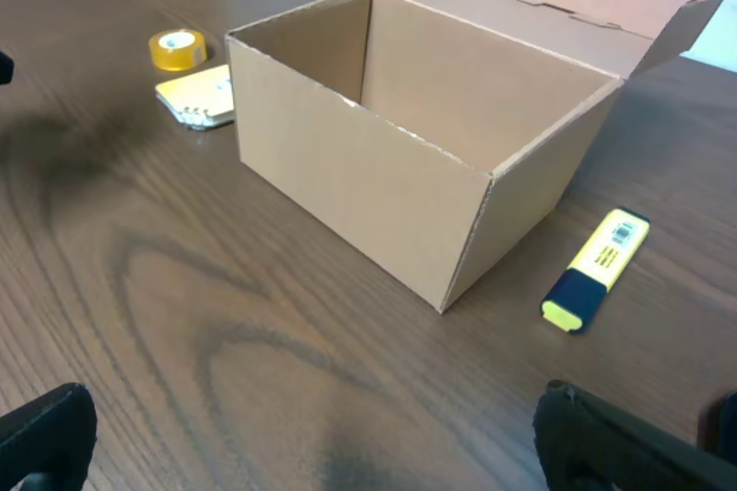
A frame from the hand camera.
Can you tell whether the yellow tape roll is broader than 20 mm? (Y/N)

Y

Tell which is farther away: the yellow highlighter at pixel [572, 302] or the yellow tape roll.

the yellow tape roll

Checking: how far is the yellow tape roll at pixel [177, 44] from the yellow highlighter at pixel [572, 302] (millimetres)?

~414 mm

